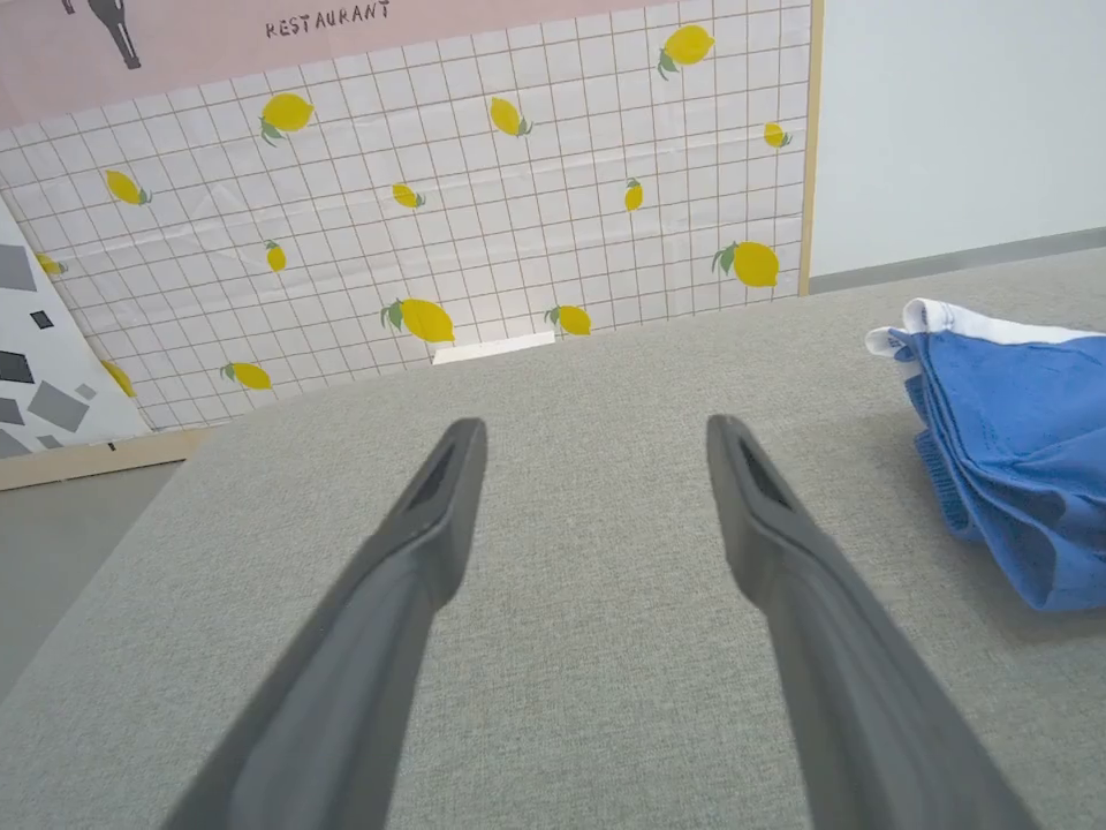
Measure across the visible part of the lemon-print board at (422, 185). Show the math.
Actual size ~ 126.3 cm
Opposite edges: (44, 269), (806, 100)
Size in pixels = sqrt((806 - 44)**2 + (269 - 100)**2) = 781 px
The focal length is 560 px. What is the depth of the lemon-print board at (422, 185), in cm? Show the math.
Distance = focal length * actual size / size in pixels = 560 * 126.3 / 781 = 90.6 cm
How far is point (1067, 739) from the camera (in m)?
0.19
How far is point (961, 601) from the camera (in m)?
0.23
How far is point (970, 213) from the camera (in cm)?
116.0
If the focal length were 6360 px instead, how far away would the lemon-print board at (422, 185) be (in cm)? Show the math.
Distance = focal length * actual size / size in pixels = 6360 * 126.3 / 781 = 1028.5 cm
